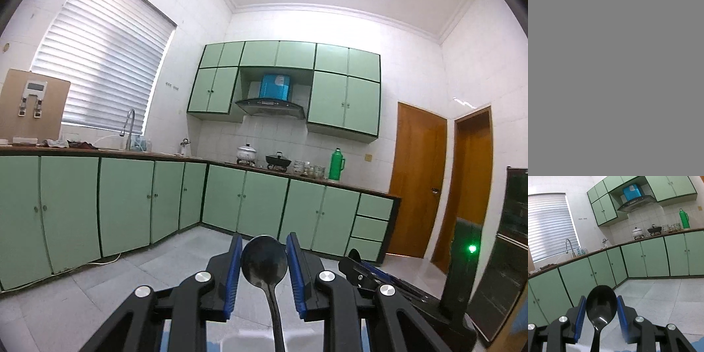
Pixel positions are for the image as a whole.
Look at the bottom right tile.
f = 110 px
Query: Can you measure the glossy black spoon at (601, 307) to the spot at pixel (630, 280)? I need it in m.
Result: 2.25
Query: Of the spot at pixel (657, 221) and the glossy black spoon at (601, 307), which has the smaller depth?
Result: glossy black spoon at (601, 307)
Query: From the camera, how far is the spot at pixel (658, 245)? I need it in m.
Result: 1.78
